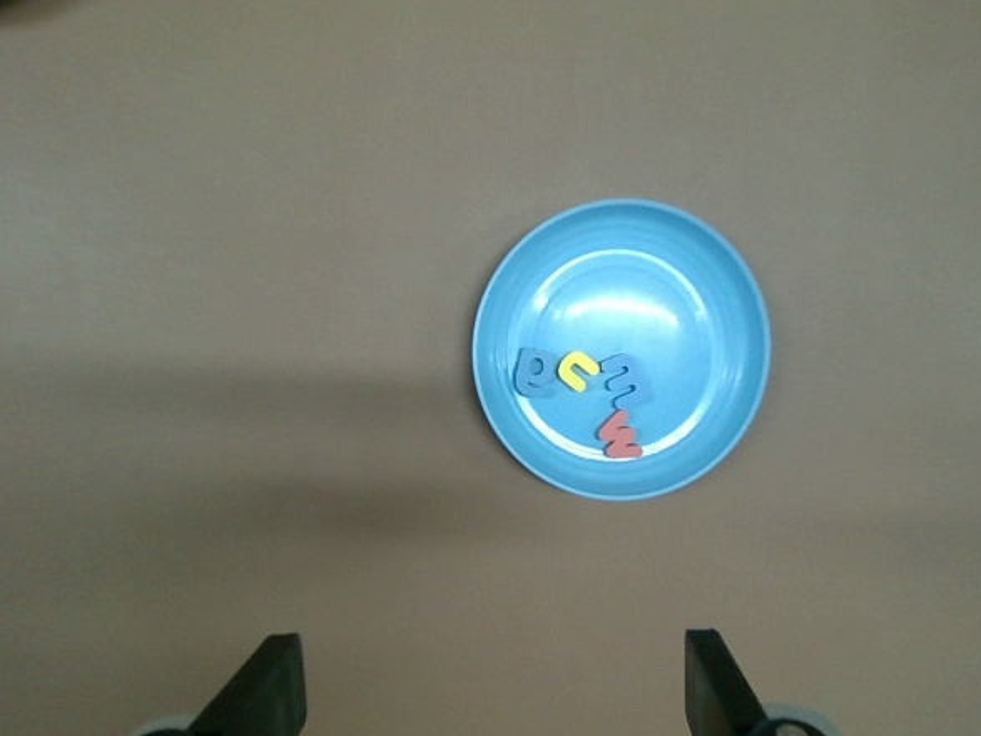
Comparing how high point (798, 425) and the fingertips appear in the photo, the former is higher.
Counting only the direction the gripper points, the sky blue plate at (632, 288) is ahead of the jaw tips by 28.7 centimeters.
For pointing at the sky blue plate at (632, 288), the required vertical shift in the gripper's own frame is up.
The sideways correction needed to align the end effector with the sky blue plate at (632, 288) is 7.7 centimeters right.
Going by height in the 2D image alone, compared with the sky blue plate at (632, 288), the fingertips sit lower.
